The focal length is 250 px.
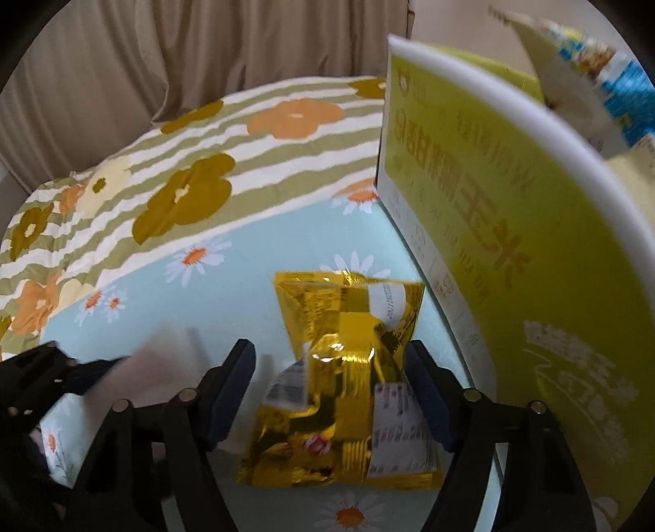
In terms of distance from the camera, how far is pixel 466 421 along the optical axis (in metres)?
0.058

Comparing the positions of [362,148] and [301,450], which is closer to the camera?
[301,450]

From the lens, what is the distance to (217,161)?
0.576 metres

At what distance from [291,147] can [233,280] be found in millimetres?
541

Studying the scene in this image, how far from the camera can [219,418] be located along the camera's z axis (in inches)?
2.53

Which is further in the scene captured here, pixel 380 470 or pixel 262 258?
pixel 262 258

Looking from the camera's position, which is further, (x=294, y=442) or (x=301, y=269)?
(x=301, y=269)

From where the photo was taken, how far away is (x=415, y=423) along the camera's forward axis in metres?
0.084

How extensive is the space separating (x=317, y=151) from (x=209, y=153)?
319 millimetres

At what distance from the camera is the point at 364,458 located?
80mm

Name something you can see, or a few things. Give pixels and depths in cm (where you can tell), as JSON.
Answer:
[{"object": "yellow-green box", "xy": [512, 229]}, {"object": "crinkled gold snack packet", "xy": [348, 381], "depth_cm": 9.9}, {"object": "beige curtain", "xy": [184, 53]}]

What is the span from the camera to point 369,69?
96.4cm

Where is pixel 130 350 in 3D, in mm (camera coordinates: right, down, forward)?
(-150, 55, 143)

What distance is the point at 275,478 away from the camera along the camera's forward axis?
0.077m

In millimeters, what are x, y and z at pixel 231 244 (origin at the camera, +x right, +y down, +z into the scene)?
(-77, -27, 190)

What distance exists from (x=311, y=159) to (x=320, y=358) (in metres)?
0.555

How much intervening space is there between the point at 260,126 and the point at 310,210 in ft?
2.119

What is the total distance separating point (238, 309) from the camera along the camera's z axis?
158 millimetres
